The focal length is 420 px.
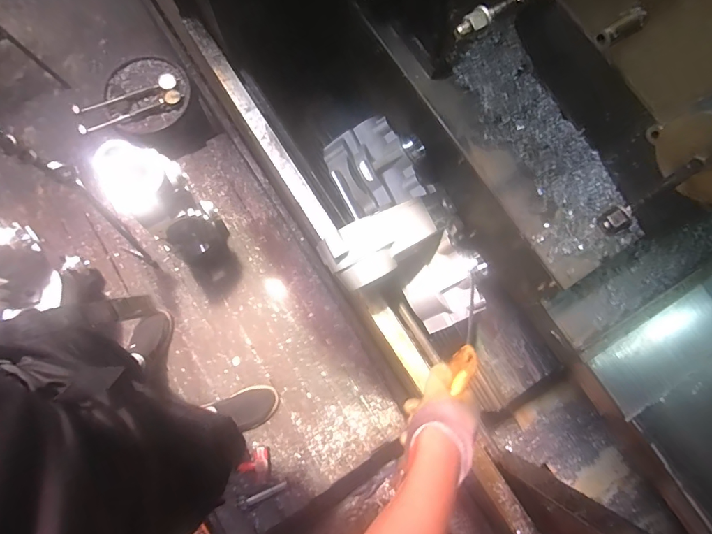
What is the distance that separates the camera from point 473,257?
874 mm

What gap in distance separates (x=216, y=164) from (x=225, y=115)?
167mm

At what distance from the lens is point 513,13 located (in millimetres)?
770

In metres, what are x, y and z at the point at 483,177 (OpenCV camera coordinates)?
(0.247, -0.174, 0.820)

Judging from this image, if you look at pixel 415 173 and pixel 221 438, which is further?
pixel 415 173

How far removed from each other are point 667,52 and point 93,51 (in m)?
2.041

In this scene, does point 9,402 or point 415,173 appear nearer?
point 9,402

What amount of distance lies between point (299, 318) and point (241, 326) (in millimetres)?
186

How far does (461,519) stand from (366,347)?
82.4 centimetres

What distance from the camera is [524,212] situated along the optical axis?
2.599 ft

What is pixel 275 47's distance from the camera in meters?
1.163

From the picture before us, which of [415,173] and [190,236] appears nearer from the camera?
[415,173]

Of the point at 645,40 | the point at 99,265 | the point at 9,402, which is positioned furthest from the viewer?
the point at 99,265

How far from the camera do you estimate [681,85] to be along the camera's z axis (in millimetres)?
612

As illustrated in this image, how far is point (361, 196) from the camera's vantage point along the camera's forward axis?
88.0cm

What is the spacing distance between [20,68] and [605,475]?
2525 mm

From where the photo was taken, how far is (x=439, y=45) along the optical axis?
0.790 meters

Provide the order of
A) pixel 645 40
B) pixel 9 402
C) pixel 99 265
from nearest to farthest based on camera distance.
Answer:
pixel 9 402
pixel 645 40
pixel 99 265

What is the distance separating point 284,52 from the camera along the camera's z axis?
3.851ft

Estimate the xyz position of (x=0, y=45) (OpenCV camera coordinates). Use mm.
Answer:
(-1349, -841, 1606)

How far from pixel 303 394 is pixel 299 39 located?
103.2 cm

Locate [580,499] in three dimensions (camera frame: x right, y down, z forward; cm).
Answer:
(30.8, 31.8, 58.1)

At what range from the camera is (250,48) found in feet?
3.799
